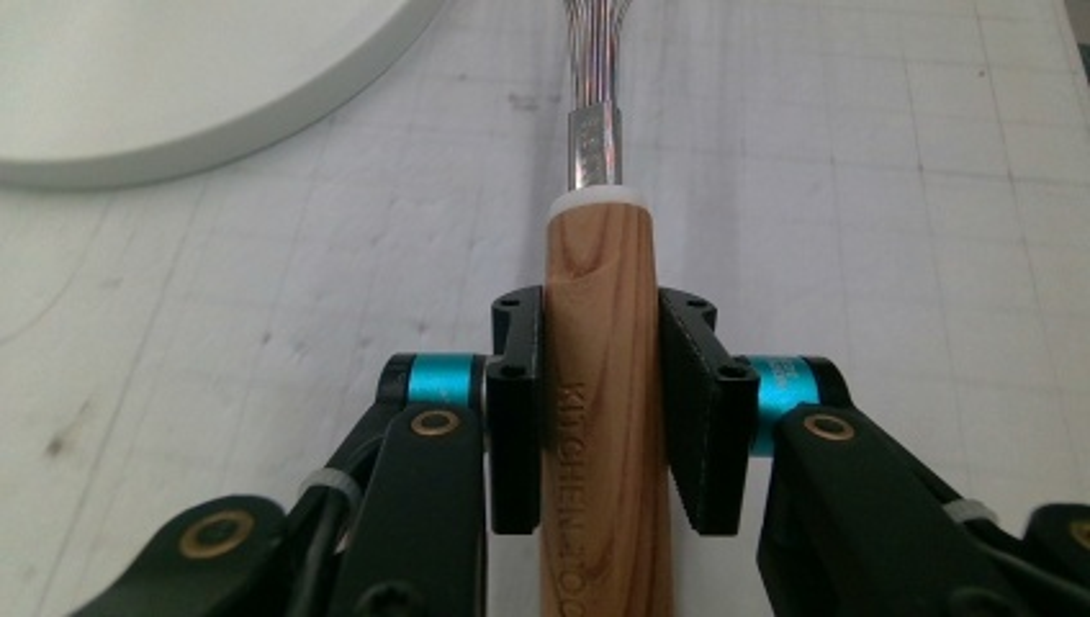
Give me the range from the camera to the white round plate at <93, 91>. About 16.0 centimetres.
